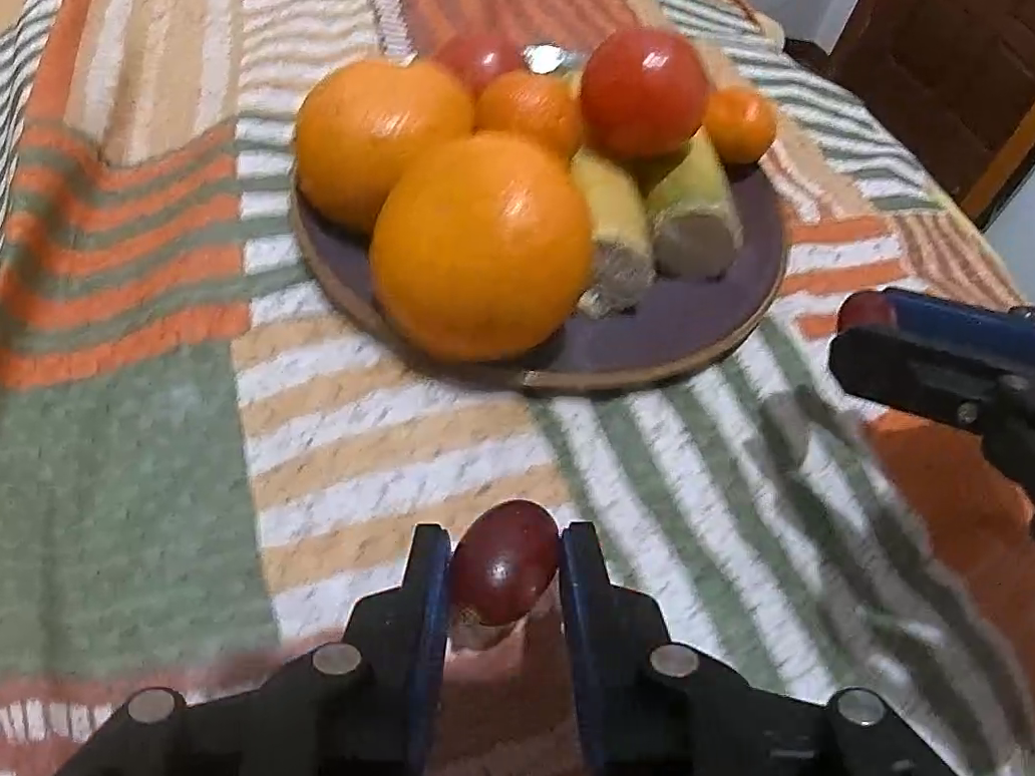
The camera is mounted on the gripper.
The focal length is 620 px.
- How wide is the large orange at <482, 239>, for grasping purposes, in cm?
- About 5.9 centimeters.
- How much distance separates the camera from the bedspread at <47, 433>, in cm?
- About 15.3 centimeters.
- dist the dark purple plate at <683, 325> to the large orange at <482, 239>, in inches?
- About 3.4 inches.
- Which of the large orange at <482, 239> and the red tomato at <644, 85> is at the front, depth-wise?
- The large orange.
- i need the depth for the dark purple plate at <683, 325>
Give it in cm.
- About 20.1 centimeters.
